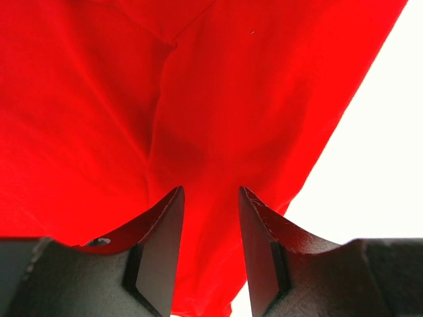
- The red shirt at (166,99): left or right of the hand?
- left
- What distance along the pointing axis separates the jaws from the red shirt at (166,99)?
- 0.048 m
